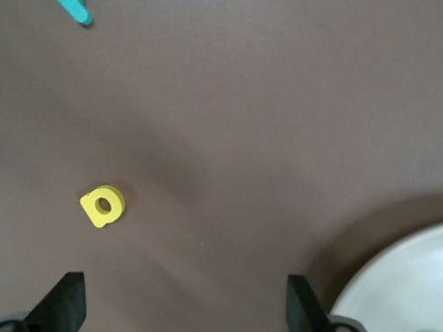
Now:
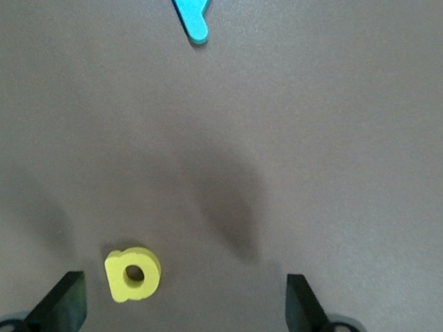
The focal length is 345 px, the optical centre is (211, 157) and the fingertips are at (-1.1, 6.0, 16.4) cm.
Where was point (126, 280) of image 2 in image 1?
[99, 209]
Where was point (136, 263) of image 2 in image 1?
[102, 196]
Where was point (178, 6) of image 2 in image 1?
[60, 2]
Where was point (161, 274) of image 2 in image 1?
[123, 201]
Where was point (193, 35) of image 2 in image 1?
[78, 20]
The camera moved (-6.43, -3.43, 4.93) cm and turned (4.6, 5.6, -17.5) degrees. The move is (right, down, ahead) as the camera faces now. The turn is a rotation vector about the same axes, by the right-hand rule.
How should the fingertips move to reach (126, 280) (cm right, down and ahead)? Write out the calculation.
In image 1: (99, 209)
Lens distortion: small
Without the rotation = (99, 209) rotated by (-4.6, -5.6, 17.5) degrees = (44, 196)
Shift in y = 196 − 280 = -84 px
Pixels from centre = 196 − 157 = 39 px
Depth = (focal length × move down − pixels from centre × move ahead) ÷ shift = (345 × (-3.43) − 39 × 4.93) ÷ (-84) = (-1183.35 − 192.27) ÷ (-84) = -1375.62 ÷ (-84) = 16.4 cm
Right of the camera = (x − centre x) × depth ÷ focal length = (126 − 211) × 16.4 ÷ 345 = -4.0 cm
Down from the camera = (y − centre y) × depth ÷ focal length = (280 − 157) × 16.4 ÷ 345 = 5.8 cm
Offset = (right, down, depth) − fingertips = (-4.0, 5.8, 16.4) − (-1.1, 6.0, 16.4) = (-2.9, -0.2, 0.0) cm
Is that point where the fingertips would close? maybe
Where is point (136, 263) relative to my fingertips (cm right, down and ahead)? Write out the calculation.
In image 1: (102, 196)
Lens distortion: small
Without the rotation = (102, 196) rotated by (-4.6, -5.6, 17.5) degrees = (52, 184)
Shift in x = 52 − 136 = -84 px
Pixels from centre = 52 − 211 = -159 px
Depth = (focal length × move right − pixels from centre × move ahead) ÷ shift = (345 × (-6.43) − (-159) × 4.93) ÷ (-84) = (-2218.35 − (-783.87)) ÷ (-84) = -1434.48 ÷ (-84) = 17.1 cm
Right of the camera = (x − centre x) × depth ÷ focal length = (136 − 211) × 17.1 ÷ 345 = -3.7 cm
Down from the camera = (y − centre y) × depth ÷ focal length = (263 − 157) × 17.1 ÷ 345 = 5.3 cm
Offset = (right, down, depth) − fingertips = (-3.7, 5.3, 17.1) − (-1.1, 6.0, 16.4) = (-2.6, -0.7, 0.7) cm
Is that point where the fingertips would close? maybe
